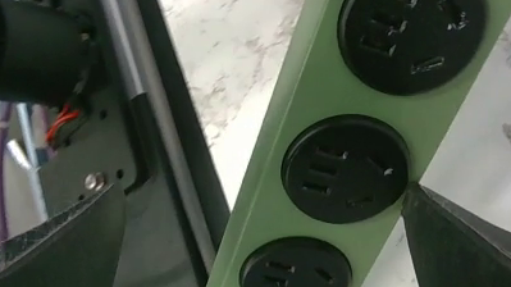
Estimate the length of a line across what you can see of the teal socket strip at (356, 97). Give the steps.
True size ≈ 4.9 cm
Endpoints: (285, 58), (438, 142)
Size in the image = sqrt((438 - 285)^2 + (142 - 58)^2) = 175 px
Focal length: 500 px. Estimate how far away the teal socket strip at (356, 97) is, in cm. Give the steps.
Distance = focal length * true size / size in the image = 500 * 4.9 / 175 = 14.0 cm
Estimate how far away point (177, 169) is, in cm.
29.0
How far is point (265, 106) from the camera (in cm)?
25.3
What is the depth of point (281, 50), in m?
0.249
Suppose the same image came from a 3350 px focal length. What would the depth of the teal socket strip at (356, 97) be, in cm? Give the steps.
Distance = focal length * true size / size in the image = 3350 * 4.9 / 175 = 93.8 cm
